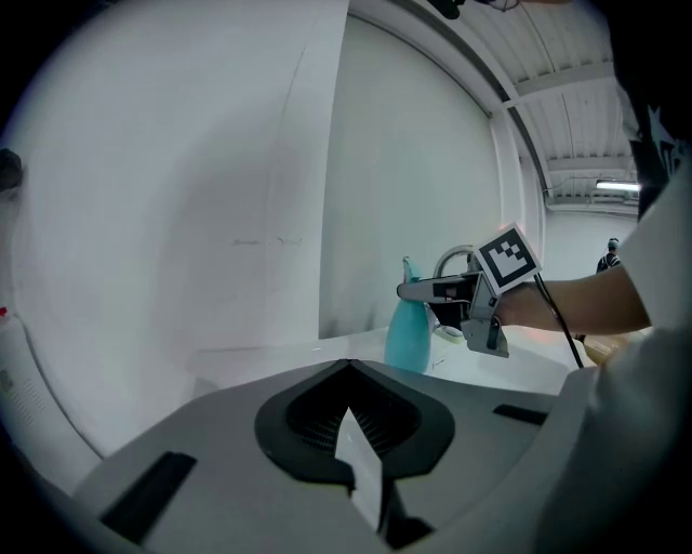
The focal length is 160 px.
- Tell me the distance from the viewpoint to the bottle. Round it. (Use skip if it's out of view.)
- roughly 0.25 m
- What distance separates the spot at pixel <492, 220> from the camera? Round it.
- roughly 0.94 m
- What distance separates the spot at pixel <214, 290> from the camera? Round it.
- roughly 0.23 m
